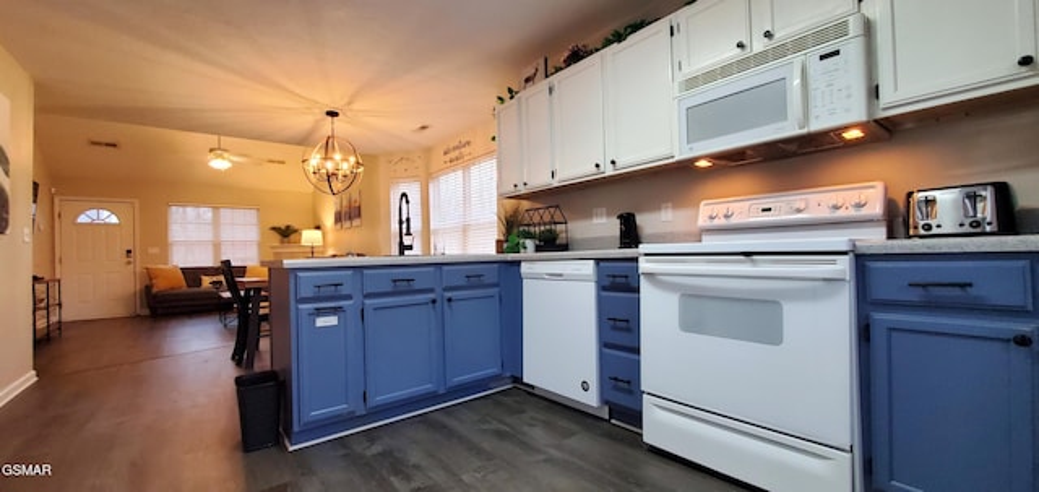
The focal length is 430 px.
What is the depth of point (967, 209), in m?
1.499
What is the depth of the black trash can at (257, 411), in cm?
208.0
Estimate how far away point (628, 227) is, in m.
2.711
